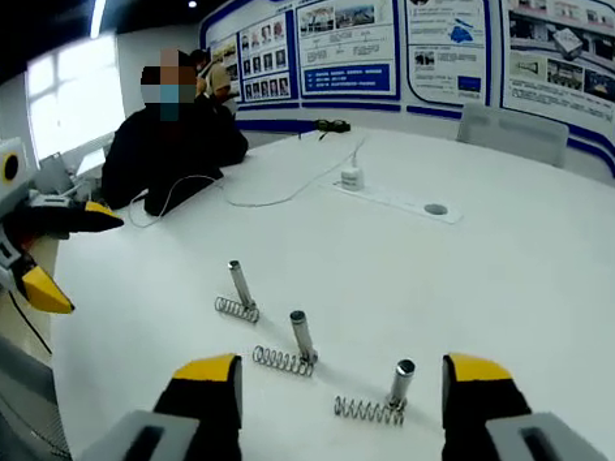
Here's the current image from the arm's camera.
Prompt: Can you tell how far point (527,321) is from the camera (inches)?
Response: It's about 8.0 in away.

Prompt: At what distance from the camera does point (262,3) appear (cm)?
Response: Roughly 248.0 cm.

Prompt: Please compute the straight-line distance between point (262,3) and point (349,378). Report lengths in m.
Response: It comes to 3.749 m.

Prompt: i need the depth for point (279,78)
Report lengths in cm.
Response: About 289.0 cm from the camera.

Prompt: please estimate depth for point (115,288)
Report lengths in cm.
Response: Looks like 32.8 cm.

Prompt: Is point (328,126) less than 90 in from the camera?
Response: yep

